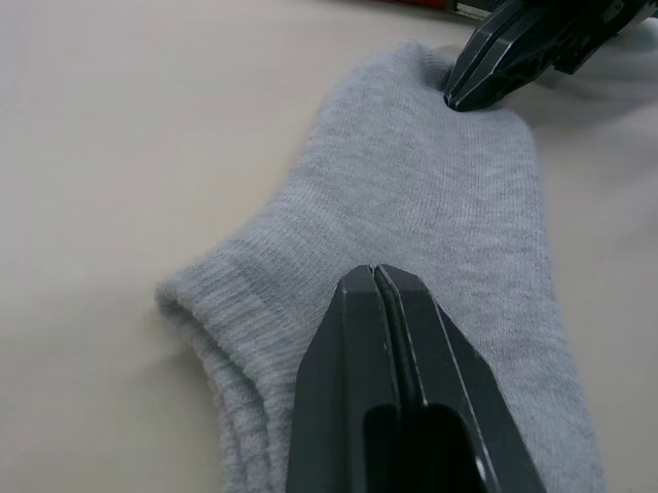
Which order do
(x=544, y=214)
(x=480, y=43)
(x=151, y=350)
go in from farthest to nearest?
(x=480, y=43) > (x=544, y=214) > (x=151, y=350)

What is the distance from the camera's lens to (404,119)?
143 millimetres

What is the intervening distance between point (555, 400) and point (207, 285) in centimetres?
7.5

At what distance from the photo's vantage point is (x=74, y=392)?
0.084m

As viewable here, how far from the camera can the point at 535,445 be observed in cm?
7.5

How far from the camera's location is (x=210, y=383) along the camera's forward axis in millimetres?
77

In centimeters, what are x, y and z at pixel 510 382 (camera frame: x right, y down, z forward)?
(3.9, 2.8, 8.5)

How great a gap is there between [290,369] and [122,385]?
0.038 metres

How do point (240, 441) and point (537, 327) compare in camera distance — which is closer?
point (240, 441)

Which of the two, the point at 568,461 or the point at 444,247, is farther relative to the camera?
the point at 444,247

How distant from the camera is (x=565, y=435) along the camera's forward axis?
0.079m

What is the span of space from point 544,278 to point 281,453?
0.081 m

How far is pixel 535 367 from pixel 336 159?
75 millimetres

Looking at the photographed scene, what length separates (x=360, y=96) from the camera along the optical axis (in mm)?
146

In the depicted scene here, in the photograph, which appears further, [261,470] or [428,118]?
[428,118]

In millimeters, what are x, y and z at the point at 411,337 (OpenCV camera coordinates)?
(14, 14, 65)

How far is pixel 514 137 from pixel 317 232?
0.096 meters

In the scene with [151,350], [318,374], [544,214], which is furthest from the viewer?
[544,214]

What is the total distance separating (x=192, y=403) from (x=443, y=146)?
0.112m

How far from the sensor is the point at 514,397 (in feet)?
0.271

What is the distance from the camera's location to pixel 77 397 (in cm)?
8.4

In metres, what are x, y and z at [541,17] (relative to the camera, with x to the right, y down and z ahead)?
(0.094, -0.100, 0.175)

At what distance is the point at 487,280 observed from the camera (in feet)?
0.348
